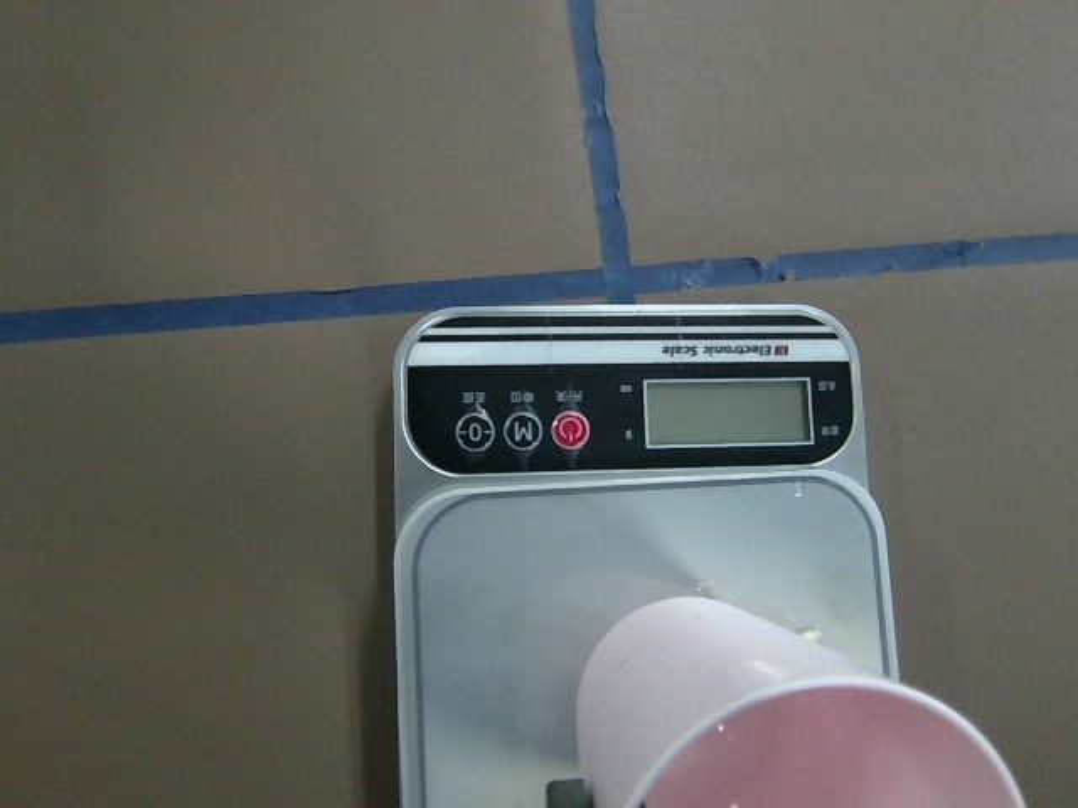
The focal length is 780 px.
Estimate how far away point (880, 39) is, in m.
0.288
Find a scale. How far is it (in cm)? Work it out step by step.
Pixel: (603, 462)
Edges: (397, 560), (885, 550)
Span in the image = √((885 − 397)² + (560 − 550)²) = 488 px
Actual span ≈ 14.2 cm
Distance from the camera = focal length × actual span ÷ span in the image = 780 × 14.2 ÷ 488 = 22.7 cm
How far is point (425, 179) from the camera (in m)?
0.265
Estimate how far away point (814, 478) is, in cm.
23.1
